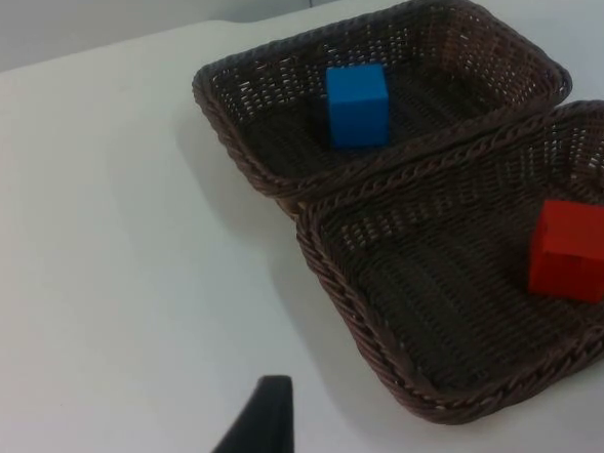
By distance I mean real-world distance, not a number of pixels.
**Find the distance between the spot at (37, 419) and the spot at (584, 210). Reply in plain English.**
A string stretched from the spot at (37, 419) to the spot at (584, 210) would measure 40.1 cm.

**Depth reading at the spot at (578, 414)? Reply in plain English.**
In this image, the depth of the spot at (578, 414) is roughly 40.6 cm.

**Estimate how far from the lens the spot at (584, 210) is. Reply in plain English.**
Seen from the camera, the spot at (584, 210) lies at a depth of 44.3 cm.

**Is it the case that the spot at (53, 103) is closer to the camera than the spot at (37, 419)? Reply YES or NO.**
NO.

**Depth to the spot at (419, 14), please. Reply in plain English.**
Measured from the camera, the spot at (419, 14) is 62.7 cm away.

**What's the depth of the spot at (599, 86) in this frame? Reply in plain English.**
The distance from the camera to the spot at (599, 86) is 63.5 cm.

